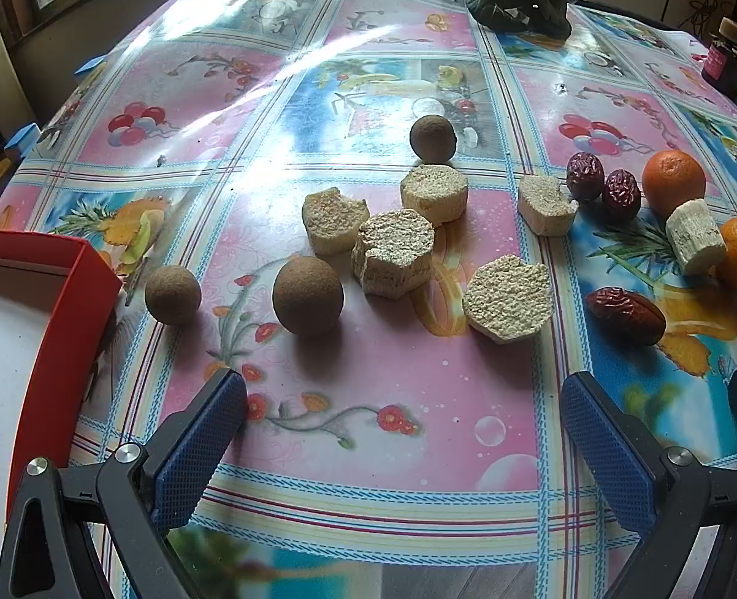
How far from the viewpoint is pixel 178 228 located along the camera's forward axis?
0.161m

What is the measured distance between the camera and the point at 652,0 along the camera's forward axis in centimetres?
69.7

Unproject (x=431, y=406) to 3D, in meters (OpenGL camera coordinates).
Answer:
(0.019, -0.033, -0.112)

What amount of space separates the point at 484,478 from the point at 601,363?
2.27 inches

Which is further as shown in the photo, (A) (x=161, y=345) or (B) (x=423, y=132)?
(B) (x=423, y=132)

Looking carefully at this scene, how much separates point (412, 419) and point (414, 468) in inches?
0.60

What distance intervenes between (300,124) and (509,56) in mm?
182

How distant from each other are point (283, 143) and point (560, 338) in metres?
0.165

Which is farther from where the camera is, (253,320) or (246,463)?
(253,320)

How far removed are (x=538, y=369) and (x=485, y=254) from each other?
4.9 cm

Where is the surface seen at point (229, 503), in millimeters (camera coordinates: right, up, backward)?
(-44, -63, -100)

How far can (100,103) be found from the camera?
0.672ft

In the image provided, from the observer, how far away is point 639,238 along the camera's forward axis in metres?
0.139

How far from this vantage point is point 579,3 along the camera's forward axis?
1.196 feet

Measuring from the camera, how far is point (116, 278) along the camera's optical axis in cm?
14.1

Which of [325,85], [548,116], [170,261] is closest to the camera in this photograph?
[170,261]

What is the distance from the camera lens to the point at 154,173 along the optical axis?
0.621 ft

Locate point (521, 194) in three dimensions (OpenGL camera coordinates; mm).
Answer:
(61, 42, -139)

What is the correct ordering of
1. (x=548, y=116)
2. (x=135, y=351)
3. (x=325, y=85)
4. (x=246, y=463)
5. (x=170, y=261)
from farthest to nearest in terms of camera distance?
(x=325, y=85) > (x=548, y=116) > (x=170, y=261) > (x=135, y=351) > (x=246, y=463)

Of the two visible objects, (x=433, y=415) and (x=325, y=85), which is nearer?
(x=433, y=415)

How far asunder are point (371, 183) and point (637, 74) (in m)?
0.291

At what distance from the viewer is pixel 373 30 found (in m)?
0.270

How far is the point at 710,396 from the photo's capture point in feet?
0.322
